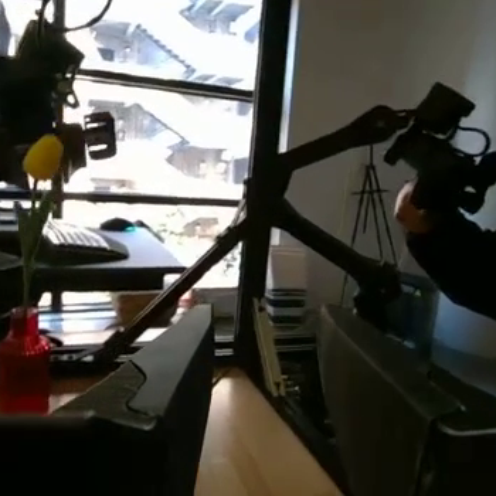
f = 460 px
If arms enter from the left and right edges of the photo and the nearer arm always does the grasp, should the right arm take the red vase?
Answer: no
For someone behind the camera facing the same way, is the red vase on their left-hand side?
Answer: yes
